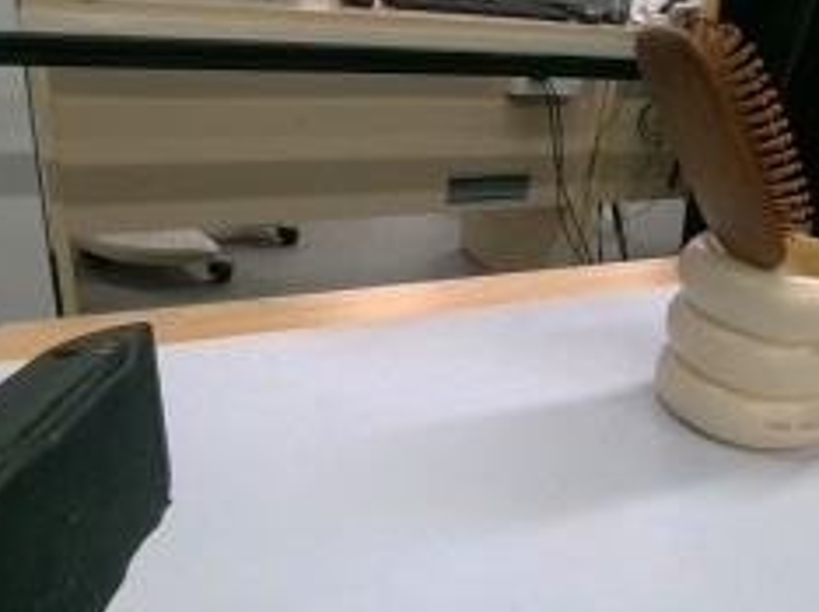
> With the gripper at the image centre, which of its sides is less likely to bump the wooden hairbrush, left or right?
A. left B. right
A.
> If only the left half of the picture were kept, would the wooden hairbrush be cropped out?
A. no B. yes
B.
